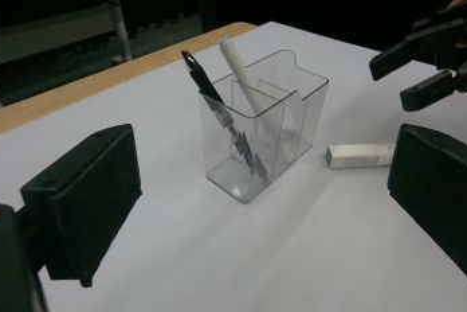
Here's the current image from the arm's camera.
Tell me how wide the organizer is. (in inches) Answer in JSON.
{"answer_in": 5.8}
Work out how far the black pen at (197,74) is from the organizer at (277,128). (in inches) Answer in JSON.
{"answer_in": 3.1}
